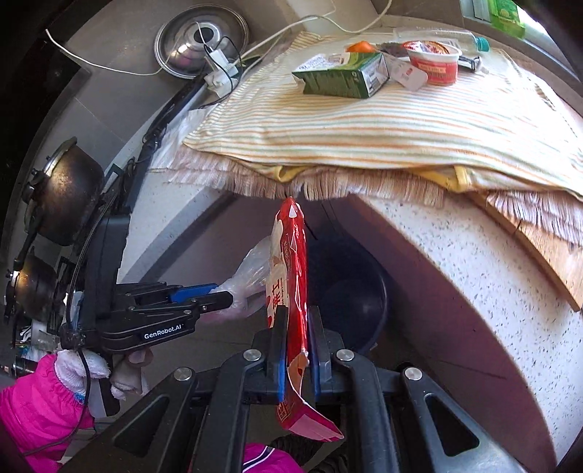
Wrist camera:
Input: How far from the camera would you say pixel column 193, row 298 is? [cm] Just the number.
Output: 20
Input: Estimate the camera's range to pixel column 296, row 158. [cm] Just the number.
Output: 21
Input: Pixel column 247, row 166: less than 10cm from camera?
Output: no
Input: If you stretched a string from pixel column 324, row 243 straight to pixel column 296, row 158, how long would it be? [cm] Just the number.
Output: 26
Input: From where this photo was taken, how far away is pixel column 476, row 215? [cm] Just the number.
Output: 13
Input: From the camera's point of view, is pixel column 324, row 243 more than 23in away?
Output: no
